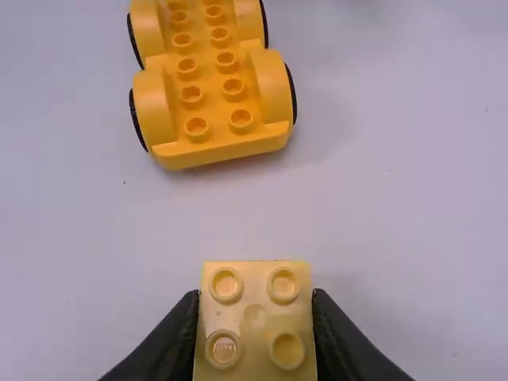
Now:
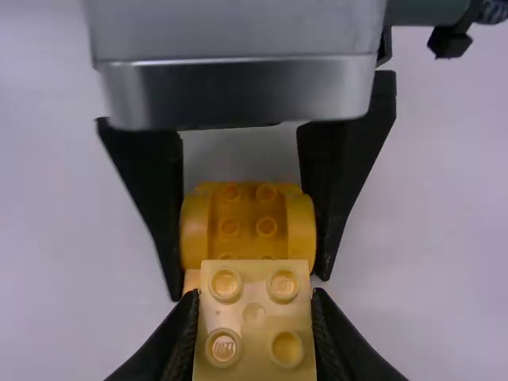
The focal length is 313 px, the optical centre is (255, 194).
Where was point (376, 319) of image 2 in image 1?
[448, 81]
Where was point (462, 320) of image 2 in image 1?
out of view
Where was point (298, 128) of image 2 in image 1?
out of view
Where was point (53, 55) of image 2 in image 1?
out of view
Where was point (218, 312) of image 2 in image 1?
moved
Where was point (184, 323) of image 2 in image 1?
on the gripper
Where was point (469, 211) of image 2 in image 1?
out of view
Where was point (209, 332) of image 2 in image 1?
moved
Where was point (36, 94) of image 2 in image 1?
out of view
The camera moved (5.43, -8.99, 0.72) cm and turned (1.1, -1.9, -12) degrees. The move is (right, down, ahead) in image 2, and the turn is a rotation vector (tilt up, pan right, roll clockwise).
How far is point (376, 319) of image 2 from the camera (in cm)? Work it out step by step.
Same point in image 1: (448, 81)
Lens distortion: small
Without the rotation = (448, 81) rotated by (-1.1, 1.9, 12) degrees = (481, 130)
Parallax in y = 130 − 319 = -189 px
Pixels from centre = 130 − 194 = -64 px
Depth = (focal length × move down − pixels from centre × move ahead) ÷ parallax = (313 × (-8.99) − (-64) × 0.72) ÷ (-189) = (-2813.87 − (-46.08)) ÷ (-189) = -2767.79 ÷ (-189) = 14.6 cm
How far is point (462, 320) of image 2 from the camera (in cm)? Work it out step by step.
Same point in image 1: out of view, so can't triangulate
Estimated depth ≈ 14.5 cm
